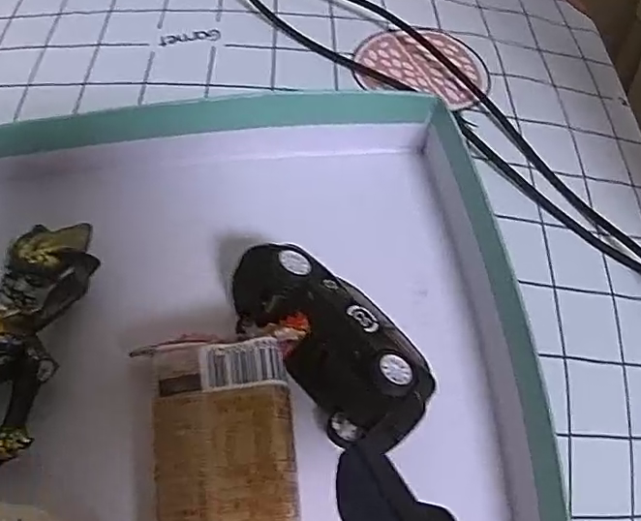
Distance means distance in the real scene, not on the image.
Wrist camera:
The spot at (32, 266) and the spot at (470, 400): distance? 0.151 metres
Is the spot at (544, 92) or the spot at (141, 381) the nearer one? the spot at (141, 381)
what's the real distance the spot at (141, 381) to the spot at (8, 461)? 0.053 metres
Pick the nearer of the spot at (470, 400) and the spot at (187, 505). the spot at (187, 505)
